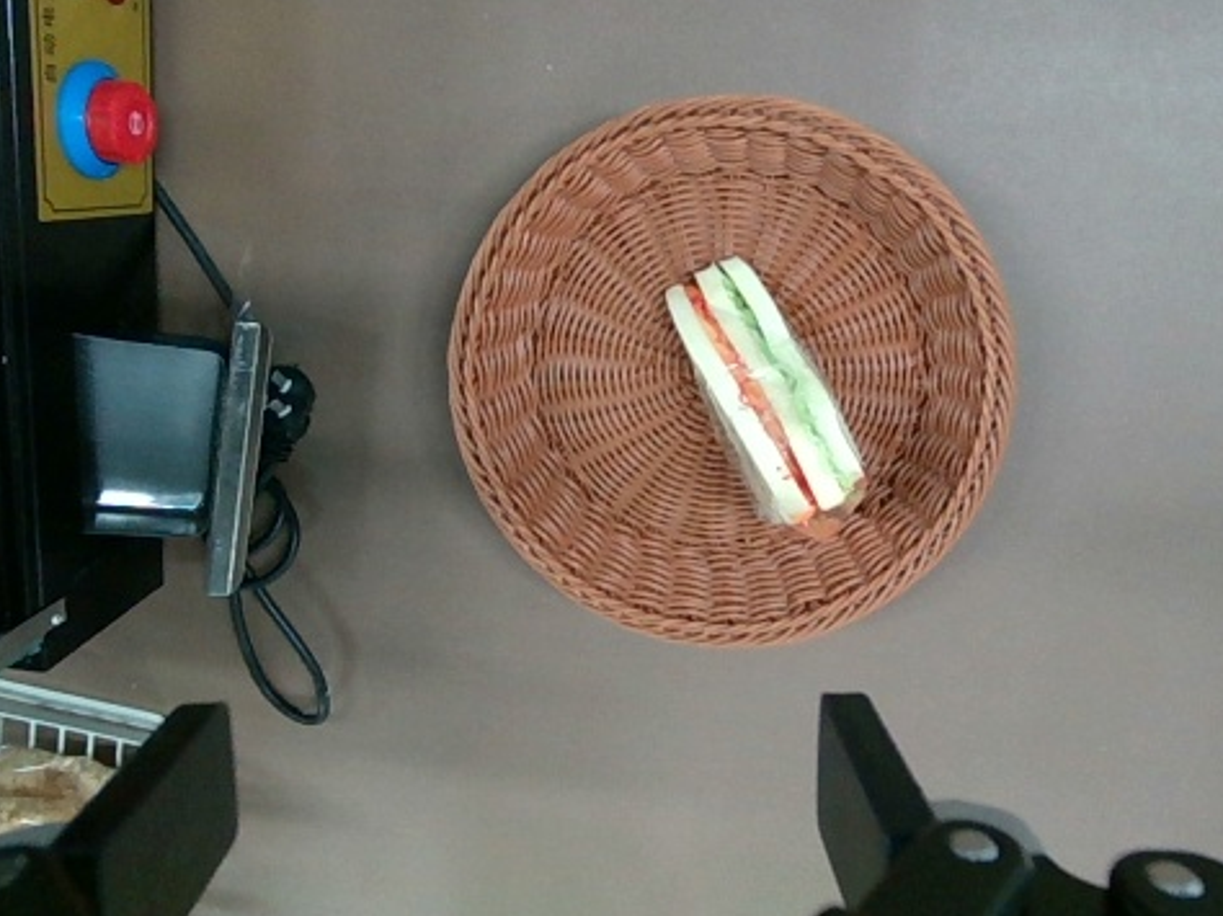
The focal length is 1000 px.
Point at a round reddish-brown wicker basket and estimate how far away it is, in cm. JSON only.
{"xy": [576, 390], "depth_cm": 57.0}
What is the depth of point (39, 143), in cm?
46.8
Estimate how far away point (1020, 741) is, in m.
0.612
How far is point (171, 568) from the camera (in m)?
0.626
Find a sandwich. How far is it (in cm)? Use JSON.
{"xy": [770, 390], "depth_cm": 48.2}
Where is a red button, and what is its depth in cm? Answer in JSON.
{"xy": [99, 119], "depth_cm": 48.8}
